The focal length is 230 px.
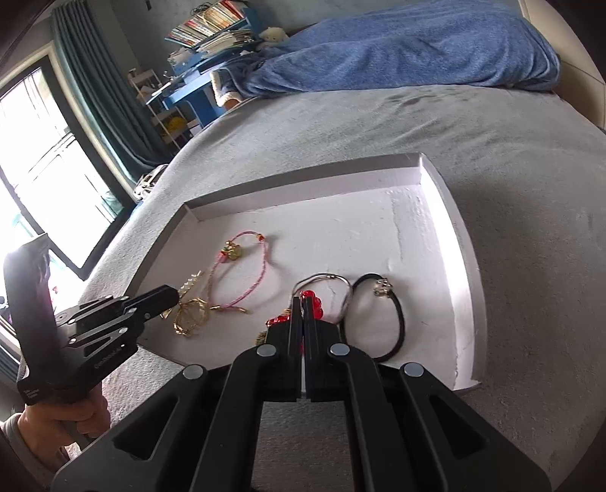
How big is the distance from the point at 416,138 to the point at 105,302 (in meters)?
0.423

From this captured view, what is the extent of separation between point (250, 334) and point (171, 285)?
0.129m

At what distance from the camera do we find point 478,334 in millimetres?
80

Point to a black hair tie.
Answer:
(394, 322)

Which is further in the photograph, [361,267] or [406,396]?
[361,267]

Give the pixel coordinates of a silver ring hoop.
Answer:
[329, 282]

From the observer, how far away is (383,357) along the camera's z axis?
0.383ft

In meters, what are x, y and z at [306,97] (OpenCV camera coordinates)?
(0.019, -0.499, 0.657)

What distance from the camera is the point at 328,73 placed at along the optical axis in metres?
0.644

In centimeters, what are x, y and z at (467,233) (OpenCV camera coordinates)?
(9.7, -0.9, 11.0)

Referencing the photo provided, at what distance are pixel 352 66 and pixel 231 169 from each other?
58.4 centimetres

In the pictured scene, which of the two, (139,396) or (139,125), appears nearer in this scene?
(139,396)

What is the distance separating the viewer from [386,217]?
18.7cm

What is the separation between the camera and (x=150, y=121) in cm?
149.8

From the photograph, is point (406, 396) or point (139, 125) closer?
point (406, 396)

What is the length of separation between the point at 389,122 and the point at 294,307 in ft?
1.171

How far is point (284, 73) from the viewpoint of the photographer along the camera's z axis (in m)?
0.694

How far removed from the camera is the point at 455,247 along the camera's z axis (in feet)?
0.405

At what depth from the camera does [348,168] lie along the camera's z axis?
207mm
